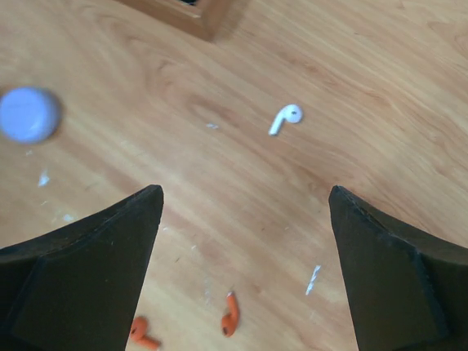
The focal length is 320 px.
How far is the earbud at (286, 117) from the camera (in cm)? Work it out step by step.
True size ≈ 2.8 cm
Endpoints: (272, 125), (301, 109)
Size in the image = √((301 - 272)² + (125 - 109)²) = 33 px
Depth = focal length × true size / size in the image = 320 × 2.8 / 33 = 27.2 cm
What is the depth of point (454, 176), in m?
0.265
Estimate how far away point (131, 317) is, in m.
0.116
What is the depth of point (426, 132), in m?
0.268
